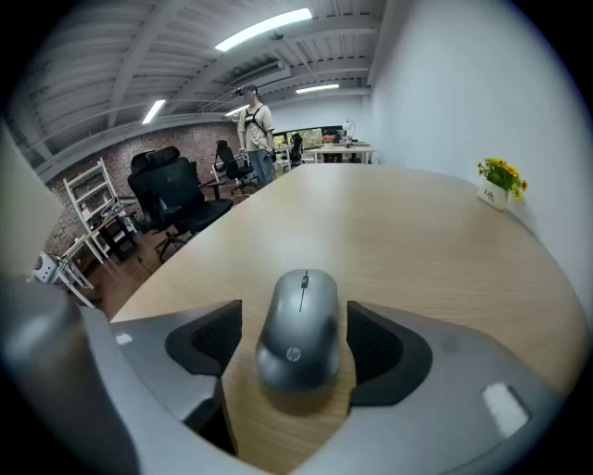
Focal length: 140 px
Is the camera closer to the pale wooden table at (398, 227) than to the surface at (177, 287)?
No.
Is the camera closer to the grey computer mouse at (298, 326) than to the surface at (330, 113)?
Yes.
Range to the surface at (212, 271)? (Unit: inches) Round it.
7in or so.
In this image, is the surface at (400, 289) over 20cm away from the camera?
No.
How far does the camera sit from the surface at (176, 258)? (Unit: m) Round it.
Around 0.22m.
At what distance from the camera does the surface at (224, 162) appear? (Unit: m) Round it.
Close to 2.58m.
